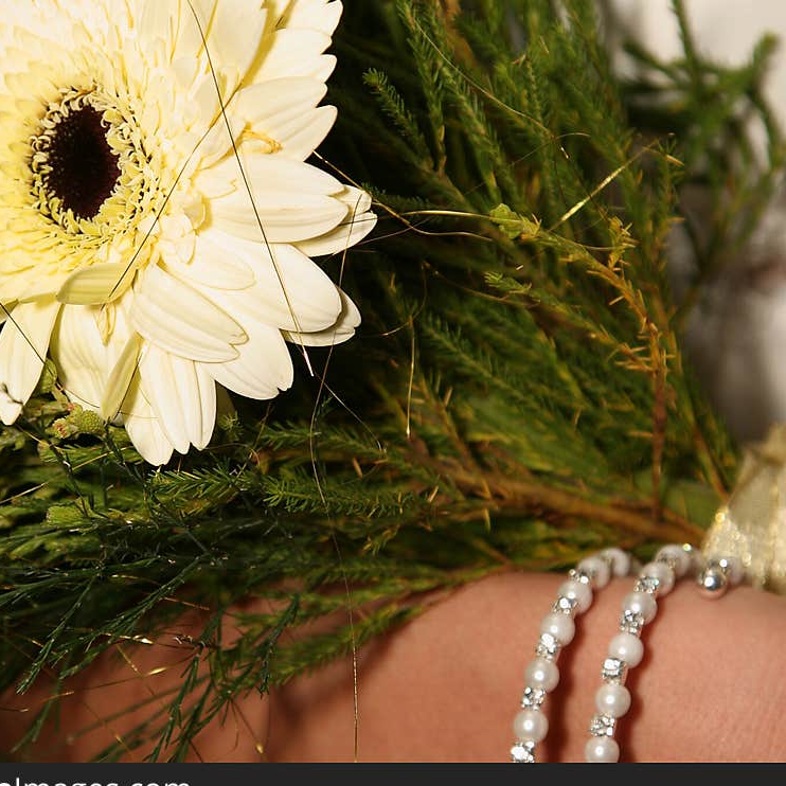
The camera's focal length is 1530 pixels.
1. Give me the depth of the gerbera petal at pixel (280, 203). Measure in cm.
approx. 25.8 cm
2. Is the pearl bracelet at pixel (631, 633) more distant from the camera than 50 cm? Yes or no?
no
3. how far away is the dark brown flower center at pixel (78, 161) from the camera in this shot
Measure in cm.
approx. 28.2 cm
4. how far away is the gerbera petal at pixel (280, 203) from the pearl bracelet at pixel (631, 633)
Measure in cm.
approx. 12.2 cm
